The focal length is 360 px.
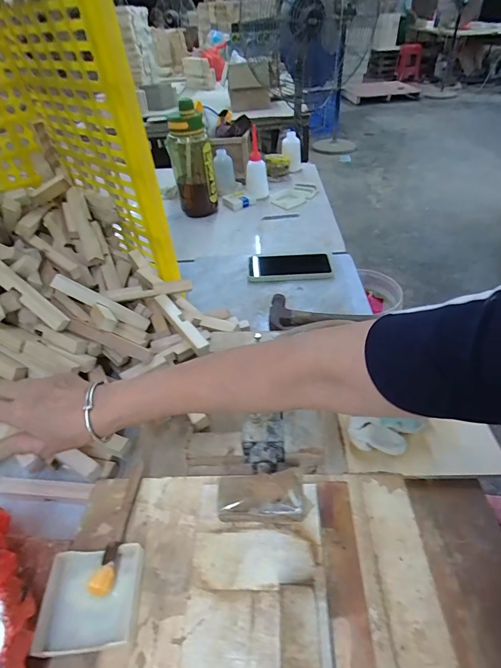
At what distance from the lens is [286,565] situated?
0.313 m

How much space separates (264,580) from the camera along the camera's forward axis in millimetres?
306

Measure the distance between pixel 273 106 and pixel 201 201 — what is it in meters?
1.027

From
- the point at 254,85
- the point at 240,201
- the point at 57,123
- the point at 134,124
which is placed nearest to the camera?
the point at 134,124

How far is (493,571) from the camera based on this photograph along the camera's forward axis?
319 millimetres

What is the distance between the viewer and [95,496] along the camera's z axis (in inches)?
14.81

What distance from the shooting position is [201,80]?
2270 mm

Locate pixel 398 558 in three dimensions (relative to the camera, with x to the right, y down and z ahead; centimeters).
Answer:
(13.2, 20.0, 31.4)

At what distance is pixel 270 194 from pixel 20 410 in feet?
2.883

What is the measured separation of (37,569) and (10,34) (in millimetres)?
692

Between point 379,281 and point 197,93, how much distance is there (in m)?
1.813

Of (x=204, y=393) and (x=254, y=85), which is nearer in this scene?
(x=204, y=393)

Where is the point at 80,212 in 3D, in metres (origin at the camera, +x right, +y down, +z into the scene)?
(-0.273, -0.195, 0.583)

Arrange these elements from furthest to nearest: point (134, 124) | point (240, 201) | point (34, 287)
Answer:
point (240, 201) > point (34, 287) > point (134, 124)

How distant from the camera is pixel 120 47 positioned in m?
0.397

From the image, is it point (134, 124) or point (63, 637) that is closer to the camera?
point (63, 637)

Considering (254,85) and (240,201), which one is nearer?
(240,201)

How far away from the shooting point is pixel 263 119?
164.9 cm

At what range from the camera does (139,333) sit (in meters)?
0.529

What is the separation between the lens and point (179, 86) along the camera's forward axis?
2.391m

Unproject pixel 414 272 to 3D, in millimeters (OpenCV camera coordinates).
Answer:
(879, -331, 1909)

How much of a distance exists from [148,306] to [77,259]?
0.132 meters

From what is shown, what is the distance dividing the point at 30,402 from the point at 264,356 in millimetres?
214
